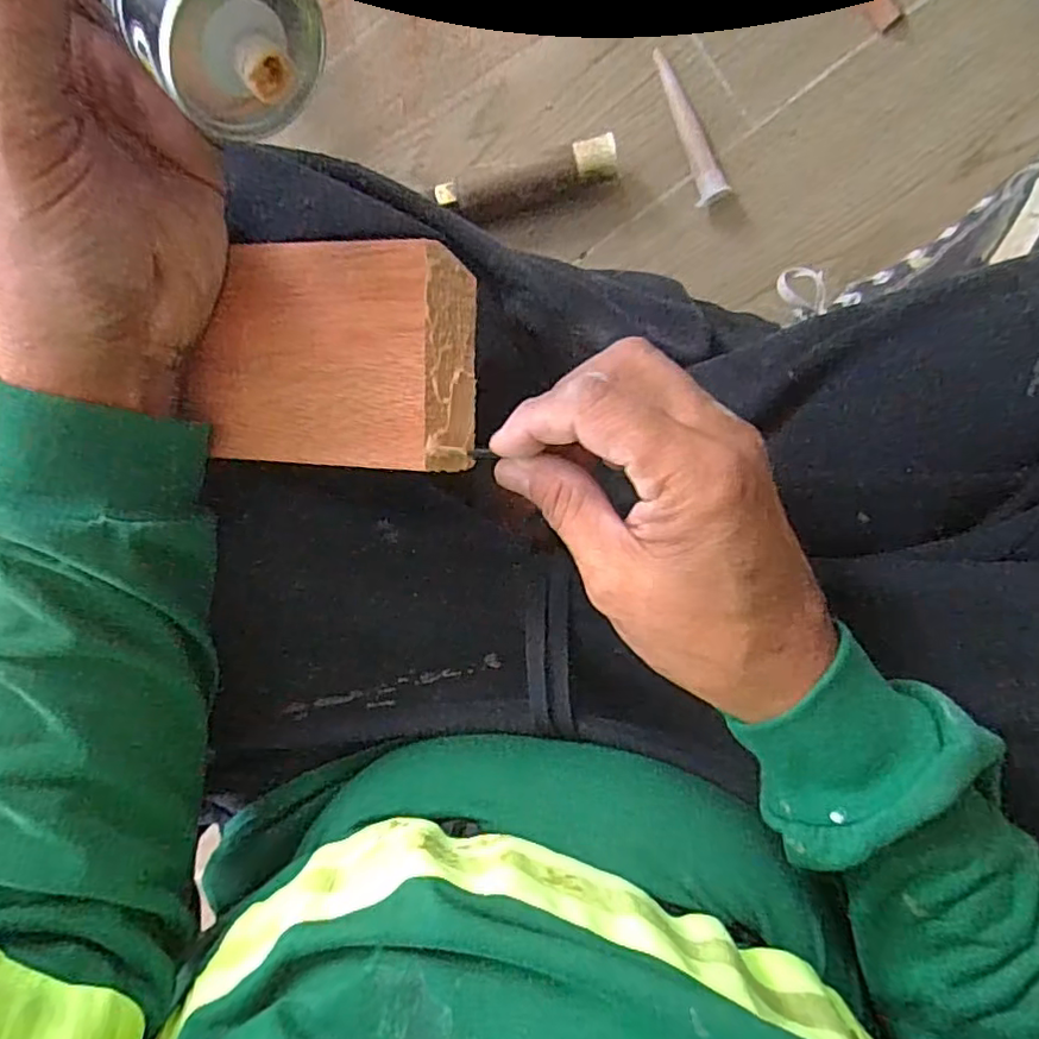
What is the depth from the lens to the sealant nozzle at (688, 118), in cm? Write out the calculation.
Opposite edges: (659, 50), (706, 208)
True size across the line of sight ~ 10.5 cm
Size in the image = sqrt((706 - 659)**2 + (208 - 50)**2) = 165 px
Focal length ~ 690 px
Distance from the camera = focal length * true size / size in the image = 690 * 10.5 / 165 = 43.9 cm
